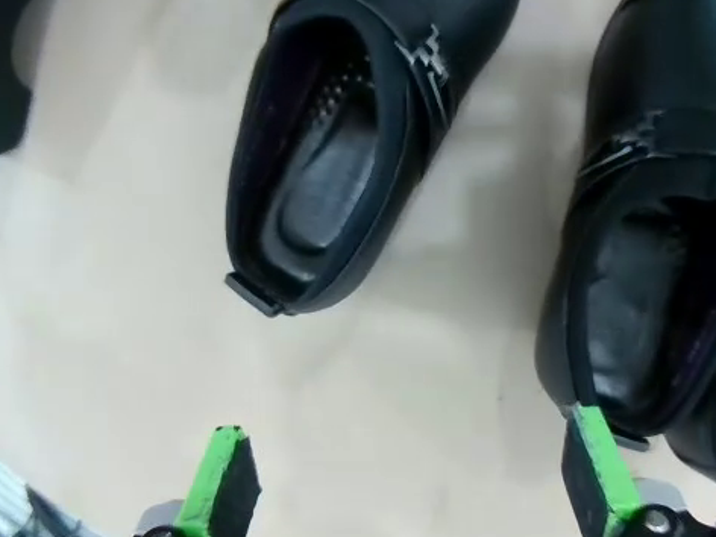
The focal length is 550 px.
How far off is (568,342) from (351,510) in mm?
207

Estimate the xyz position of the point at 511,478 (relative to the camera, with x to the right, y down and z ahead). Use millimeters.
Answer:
(92, 126, 305)

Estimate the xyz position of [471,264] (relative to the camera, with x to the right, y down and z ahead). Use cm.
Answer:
(5.9, -0.2, 28.4)

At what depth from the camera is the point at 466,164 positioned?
27.3 centimetres

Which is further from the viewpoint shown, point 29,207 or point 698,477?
point 29,207

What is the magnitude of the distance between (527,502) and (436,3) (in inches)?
11.07

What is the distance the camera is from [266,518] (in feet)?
1.171

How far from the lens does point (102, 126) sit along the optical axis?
1.046ft

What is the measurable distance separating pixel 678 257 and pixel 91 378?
38.0 cm

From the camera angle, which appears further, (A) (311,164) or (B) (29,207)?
(B) (29,207)

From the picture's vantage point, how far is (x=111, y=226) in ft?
1.092

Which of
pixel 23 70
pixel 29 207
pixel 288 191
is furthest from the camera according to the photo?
pixel 29 207

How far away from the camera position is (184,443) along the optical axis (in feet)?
1.176

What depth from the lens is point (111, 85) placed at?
0.311m

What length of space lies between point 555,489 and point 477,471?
0.167ft

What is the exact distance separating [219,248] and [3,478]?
0.642 metres

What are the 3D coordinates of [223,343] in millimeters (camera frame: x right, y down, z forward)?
(-83, 45, 331)

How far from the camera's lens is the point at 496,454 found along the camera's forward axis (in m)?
0.304

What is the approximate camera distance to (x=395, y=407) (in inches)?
12.30

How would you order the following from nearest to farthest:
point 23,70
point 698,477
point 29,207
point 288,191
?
point 288,191
point 698,477
point 23,70
point 29,207

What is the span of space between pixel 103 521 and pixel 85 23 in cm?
39.0

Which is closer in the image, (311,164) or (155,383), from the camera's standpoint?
(311,164)

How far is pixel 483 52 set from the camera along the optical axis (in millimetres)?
236
